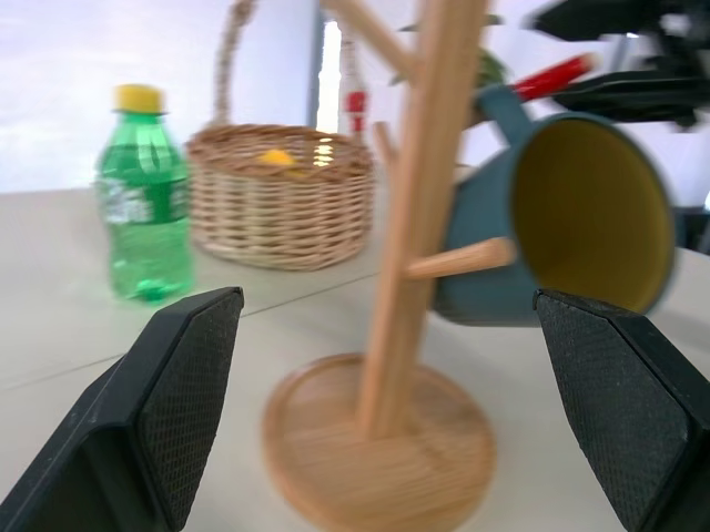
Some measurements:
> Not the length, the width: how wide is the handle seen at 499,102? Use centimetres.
Around 1.4 cm
